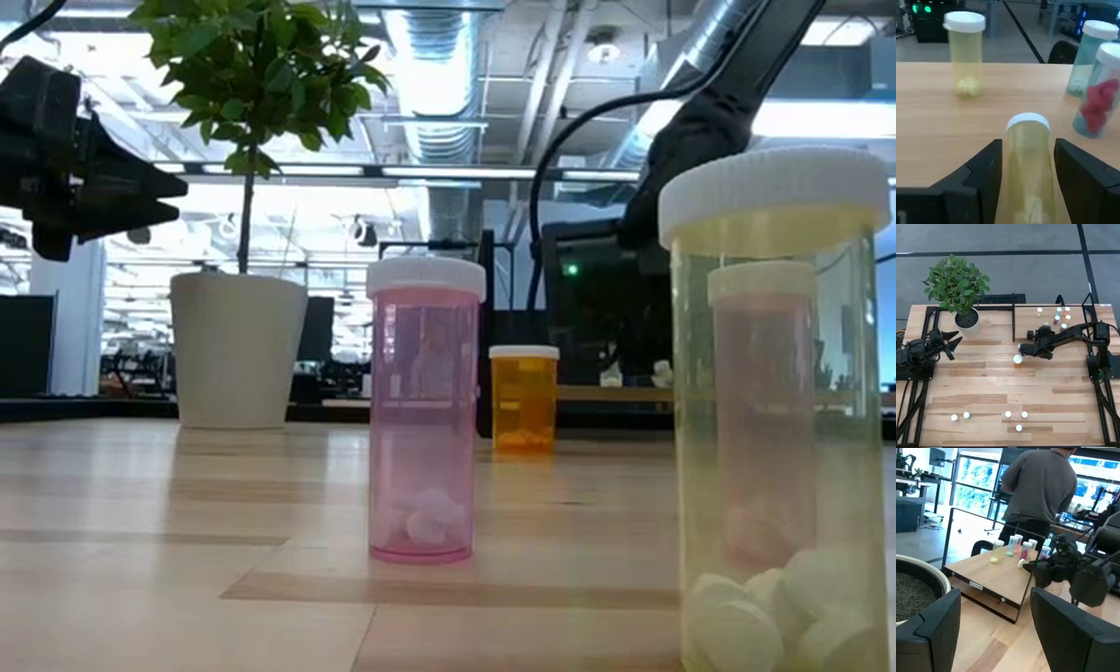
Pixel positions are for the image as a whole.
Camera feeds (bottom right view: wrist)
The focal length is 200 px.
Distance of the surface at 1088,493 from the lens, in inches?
Approx. 161.6 inches
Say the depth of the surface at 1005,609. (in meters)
Approx. 0.418 meters
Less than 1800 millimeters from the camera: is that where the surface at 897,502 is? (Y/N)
N
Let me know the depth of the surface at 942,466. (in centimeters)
Approx. 415.8 centimeters
